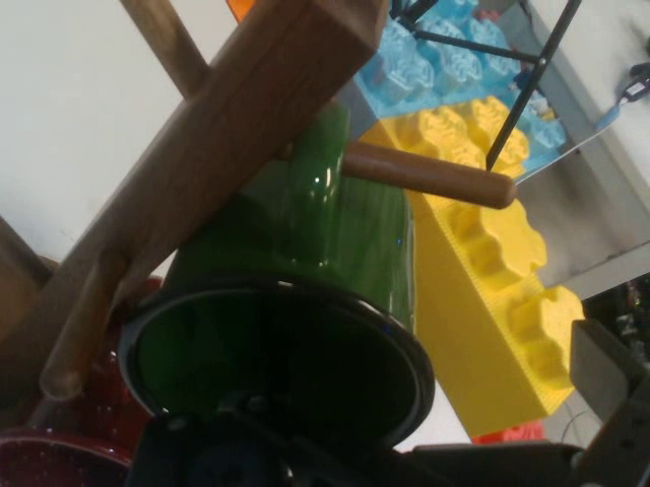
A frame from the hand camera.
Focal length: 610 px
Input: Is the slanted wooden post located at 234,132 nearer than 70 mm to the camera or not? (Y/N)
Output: N
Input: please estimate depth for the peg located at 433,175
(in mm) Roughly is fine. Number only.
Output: 160
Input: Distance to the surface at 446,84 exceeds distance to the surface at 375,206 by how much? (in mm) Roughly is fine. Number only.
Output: 888
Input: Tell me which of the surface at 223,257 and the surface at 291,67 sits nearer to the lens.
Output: surface at 291,67
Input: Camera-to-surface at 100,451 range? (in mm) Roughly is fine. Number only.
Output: 239
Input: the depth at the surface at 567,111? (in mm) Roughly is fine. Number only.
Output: 1356
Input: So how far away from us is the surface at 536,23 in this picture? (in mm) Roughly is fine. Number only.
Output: 1359
